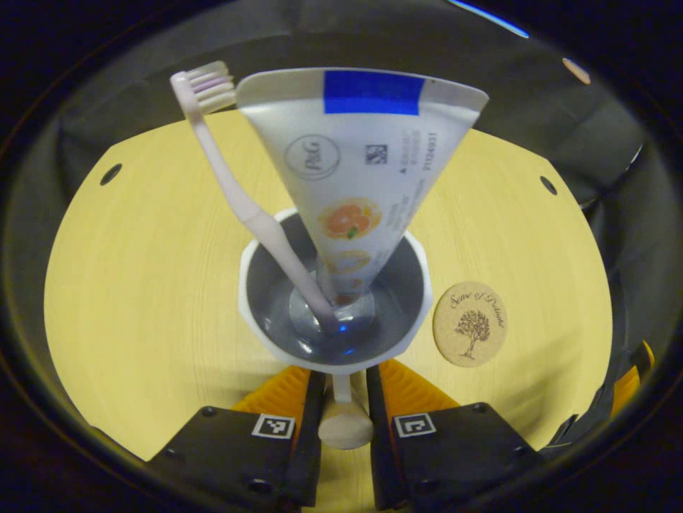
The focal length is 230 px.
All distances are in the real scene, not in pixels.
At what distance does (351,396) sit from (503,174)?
41.7cm

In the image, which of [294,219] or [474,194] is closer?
[294,219]

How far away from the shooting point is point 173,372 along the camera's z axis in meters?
0.144

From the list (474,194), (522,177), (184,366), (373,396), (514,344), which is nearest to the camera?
(373,396)

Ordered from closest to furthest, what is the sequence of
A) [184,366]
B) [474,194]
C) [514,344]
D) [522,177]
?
[184,366] < [514,344] < [474,194] < [522,177]

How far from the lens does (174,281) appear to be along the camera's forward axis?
0.594 ft

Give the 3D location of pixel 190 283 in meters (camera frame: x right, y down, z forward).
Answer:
(-0.145, 0.028, 0.183)

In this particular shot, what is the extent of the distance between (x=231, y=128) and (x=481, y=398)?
1.727 feet

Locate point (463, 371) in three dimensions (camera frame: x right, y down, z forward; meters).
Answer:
(0.120, 0.127, 0.173)

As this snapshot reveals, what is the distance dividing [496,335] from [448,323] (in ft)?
0.227

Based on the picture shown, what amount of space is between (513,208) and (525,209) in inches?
1.48

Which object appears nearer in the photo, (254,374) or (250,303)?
(250,303)

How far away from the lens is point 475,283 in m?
0.208

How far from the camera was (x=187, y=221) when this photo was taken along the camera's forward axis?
0.208 metres

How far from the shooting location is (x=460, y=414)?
0.059 meters

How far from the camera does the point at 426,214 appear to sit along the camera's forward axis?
23.9 cm

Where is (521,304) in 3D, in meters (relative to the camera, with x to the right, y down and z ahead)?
(0.218, 0.064, 0.207)

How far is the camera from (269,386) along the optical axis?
9.7cm

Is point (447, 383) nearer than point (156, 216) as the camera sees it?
Yes

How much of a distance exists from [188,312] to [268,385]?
0.424ft

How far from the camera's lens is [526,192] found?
11.47 inches

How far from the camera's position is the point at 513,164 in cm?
31.9

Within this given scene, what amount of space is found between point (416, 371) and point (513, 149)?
0.538 meters
